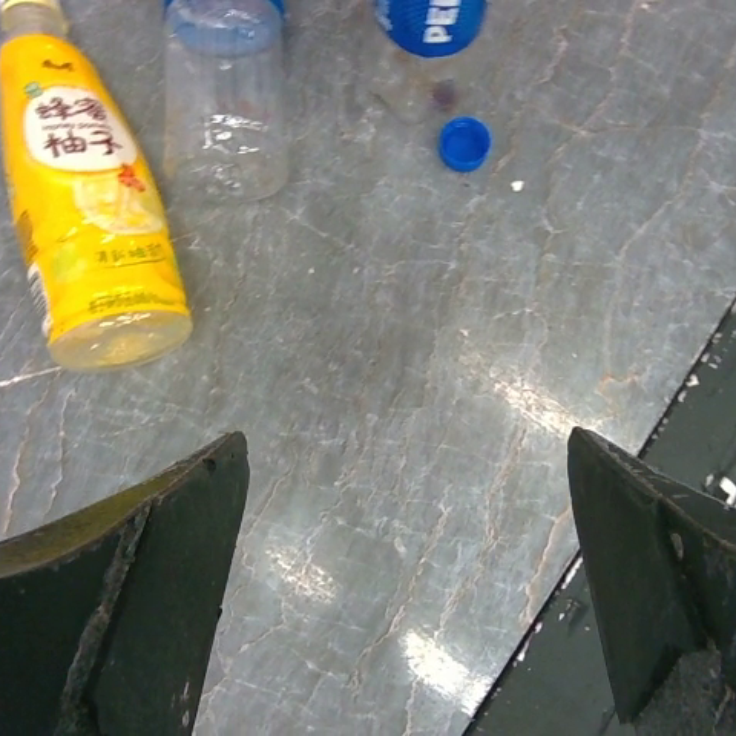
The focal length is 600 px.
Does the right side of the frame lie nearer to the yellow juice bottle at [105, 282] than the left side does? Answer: no
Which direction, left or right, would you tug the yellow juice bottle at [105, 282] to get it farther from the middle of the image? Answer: left
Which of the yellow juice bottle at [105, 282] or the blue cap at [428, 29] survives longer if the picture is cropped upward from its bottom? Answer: the blue cap
